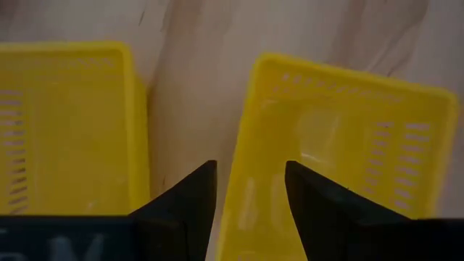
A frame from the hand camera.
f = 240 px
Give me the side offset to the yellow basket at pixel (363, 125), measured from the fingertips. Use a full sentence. Measured sideways from the fingers, the position of the yellow basket at pixel (363, 125) is 0.086m right.
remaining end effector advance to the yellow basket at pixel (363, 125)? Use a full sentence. The forward offset of the yellow basket at pixel (363, 125) from the gripper's fingertips along the tool axis is 0.069m.
